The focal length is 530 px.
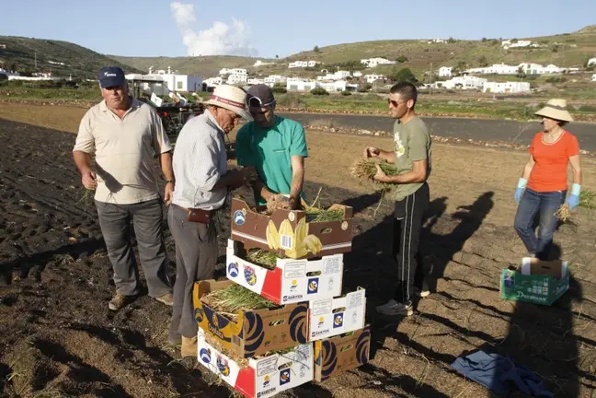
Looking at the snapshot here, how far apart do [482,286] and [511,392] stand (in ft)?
7.88

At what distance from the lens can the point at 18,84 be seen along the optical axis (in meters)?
65.2

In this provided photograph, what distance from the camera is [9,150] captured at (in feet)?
45.4

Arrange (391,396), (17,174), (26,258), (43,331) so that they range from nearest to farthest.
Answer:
1. (391,396)
2. (43,331)
3. (26,258)
4. (17,174)

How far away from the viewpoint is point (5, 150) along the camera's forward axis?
13.8 m

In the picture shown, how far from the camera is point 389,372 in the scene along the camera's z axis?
4.04 meters

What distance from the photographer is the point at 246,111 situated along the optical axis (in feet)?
12.5

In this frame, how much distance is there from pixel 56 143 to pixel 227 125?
46.9ft

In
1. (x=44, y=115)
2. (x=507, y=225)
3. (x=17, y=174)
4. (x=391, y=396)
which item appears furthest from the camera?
(x=44, y=115)

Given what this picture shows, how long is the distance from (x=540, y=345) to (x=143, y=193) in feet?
12.3

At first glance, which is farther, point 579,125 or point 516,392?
point 579,125

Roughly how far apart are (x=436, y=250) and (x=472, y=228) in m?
1.54

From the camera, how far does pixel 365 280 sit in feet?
20.0

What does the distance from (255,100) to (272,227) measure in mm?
1041

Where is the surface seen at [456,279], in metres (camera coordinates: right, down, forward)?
(1.89, 0.96, 6.26)

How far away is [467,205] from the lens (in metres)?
10.1

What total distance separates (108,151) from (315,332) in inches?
95.6

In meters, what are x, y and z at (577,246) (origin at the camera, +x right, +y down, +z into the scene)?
(4.08, 0.69, 7.70)

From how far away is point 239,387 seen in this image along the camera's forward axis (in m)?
3.56

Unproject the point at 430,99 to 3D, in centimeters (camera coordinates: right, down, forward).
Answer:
(1571, -1169, 6222)

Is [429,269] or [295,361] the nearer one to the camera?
[295,361]

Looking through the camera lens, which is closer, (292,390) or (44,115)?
(292,390)

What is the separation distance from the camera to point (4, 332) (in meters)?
4.26
